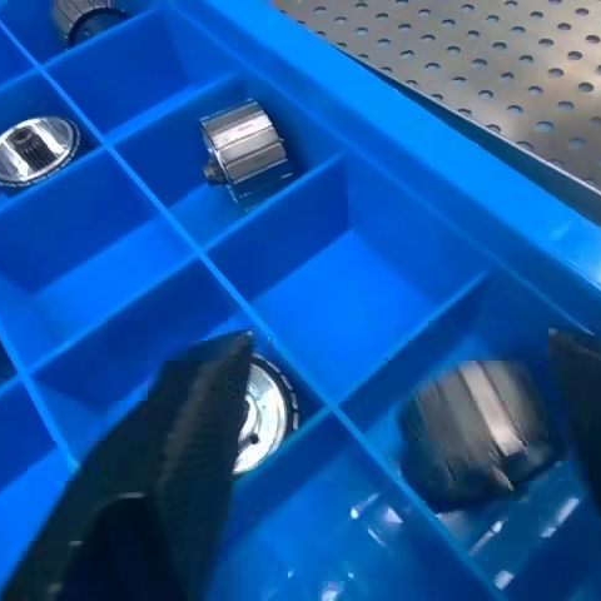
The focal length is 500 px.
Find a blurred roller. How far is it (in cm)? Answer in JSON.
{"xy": [481, 426], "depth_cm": 10.7}
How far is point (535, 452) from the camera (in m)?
0.106
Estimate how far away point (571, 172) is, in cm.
20.2
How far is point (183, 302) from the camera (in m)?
0.141
